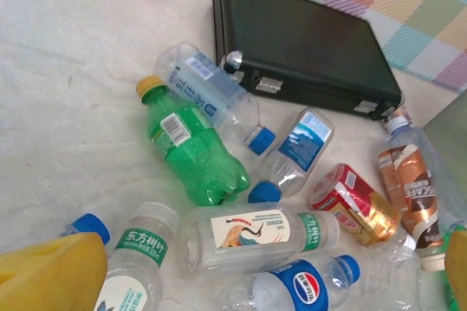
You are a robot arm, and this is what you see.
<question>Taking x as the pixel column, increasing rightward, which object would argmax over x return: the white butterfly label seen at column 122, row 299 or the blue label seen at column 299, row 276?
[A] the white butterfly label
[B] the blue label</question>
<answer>B</answer>
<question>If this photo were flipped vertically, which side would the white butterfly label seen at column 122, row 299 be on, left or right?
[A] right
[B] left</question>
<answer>B</answer>
